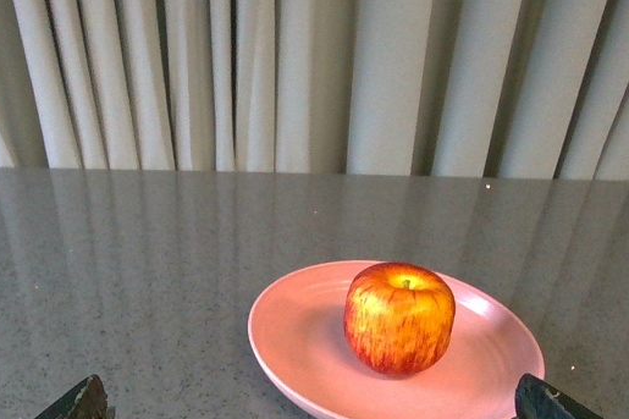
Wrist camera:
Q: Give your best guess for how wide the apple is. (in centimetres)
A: ~6.8 cm
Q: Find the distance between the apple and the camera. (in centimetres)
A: ~29.0 cm
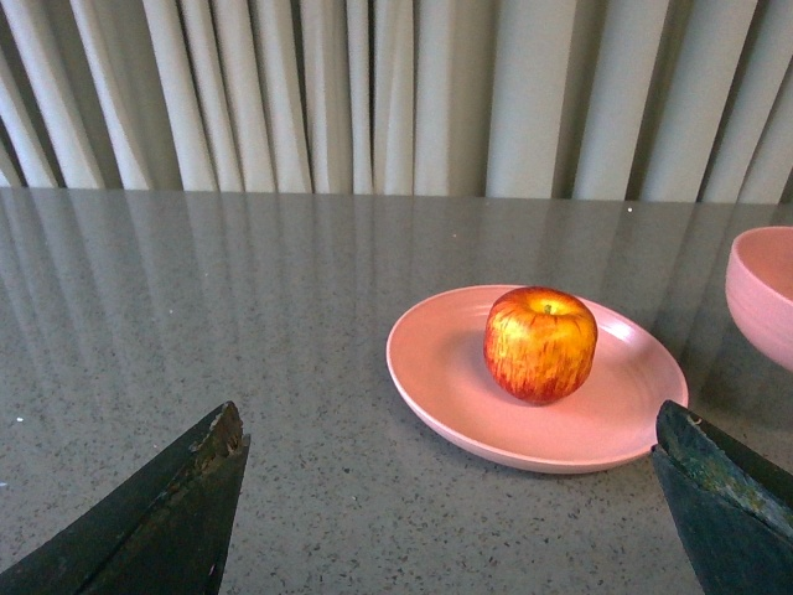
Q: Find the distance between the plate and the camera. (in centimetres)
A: ~36.0 cm
